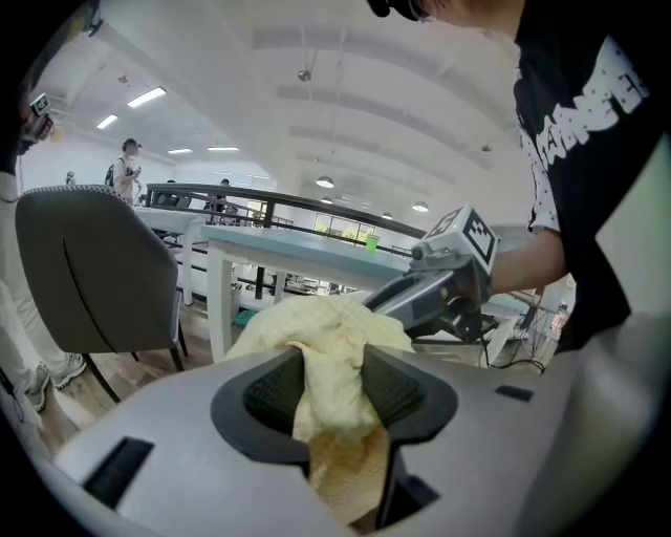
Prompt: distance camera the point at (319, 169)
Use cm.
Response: Somewhere near 590.9 cm.

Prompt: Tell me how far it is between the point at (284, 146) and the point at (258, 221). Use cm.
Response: They're about 461.3 cm apart.

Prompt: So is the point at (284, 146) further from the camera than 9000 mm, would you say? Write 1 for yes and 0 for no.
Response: 0

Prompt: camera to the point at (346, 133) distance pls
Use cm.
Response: About 363.8 cm from the camera.

